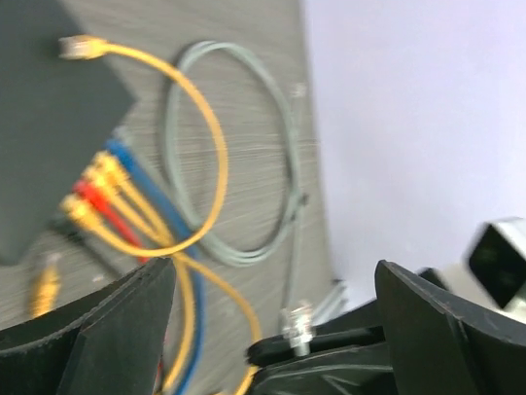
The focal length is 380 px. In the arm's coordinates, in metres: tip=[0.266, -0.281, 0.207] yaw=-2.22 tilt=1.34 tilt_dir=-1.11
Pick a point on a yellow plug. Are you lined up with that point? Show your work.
Yellow plug: pixel (47, 286)
Spot straight below the gripper: (2, 276)
Error right in the image: about 0.021 m
Error up in the image: about -0.006 m
Image right, in the arm's axes = (cos(yaw), sin(yaw)) = (cos(-2.22), sin(-2.22)) = (-0.605, -0.797)
Image up, in the arm's axes = (-sin(yaw), cos(yaw)) = (0.797, -0.605)
Move = error right * image right + error up * image up = 0.021 * (-0.605, -0.797) + (-0.006) * (0.797, -0.605) = (-0.017, -0.013) m
Target = tip + move = (0.266, -0.281) + (-0.017, -0.013) = (0.249, -0.294) m
Distance to move = sqrt((-0.017)^2 + (-0.013)^2) = 0.021 m
Lined up (within 0.02 m)? 0.021 >= 0.02, so no
